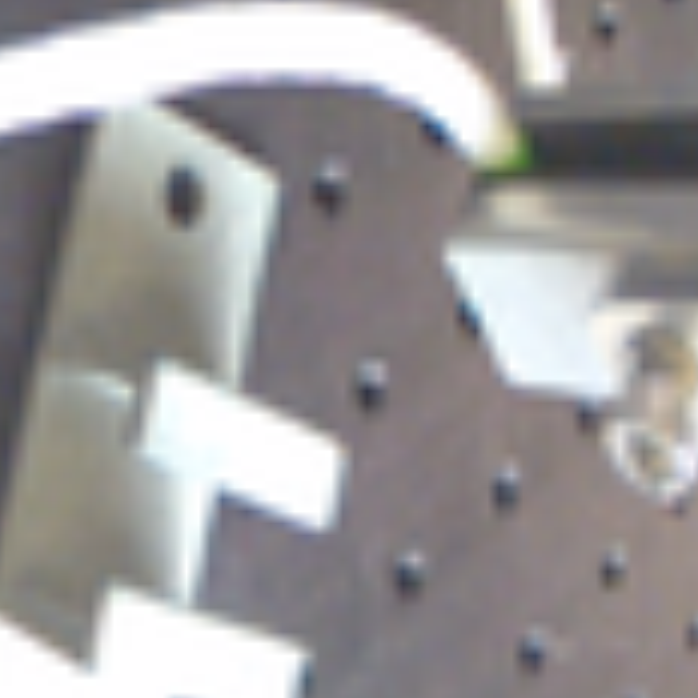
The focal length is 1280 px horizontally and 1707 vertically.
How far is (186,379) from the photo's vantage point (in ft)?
0.463

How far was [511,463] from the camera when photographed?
220 millimetres

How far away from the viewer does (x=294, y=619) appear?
189 mm

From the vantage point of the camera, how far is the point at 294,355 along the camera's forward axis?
187mm

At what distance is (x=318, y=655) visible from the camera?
0.193m

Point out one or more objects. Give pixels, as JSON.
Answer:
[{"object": "fixture", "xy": [150, 571]}, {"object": "cable", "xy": [30, 90]}]

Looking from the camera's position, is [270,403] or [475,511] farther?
[475,511]

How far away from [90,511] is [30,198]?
0.031 m

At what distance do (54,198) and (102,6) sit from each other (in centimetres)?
2.1

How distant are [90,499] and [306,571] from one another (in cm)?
4.1

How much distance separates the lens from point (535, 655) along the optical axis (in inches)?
9.06

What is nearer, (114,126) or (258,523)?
(114,126)

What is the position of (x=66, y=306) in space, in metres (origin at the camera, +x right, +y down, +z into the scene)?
(-0.036, -0.004, 0.159)

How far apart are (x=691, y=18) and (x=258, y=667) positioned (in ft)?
0.510

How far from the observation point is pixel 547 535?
0.746 feet

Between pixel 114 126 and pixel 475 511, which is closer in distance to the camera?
pixel 114 126

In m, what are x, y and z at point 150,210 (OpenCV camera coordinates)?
(-0.026, -0.014, 0.166)

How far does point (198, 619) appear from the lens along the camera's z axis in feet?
0.470
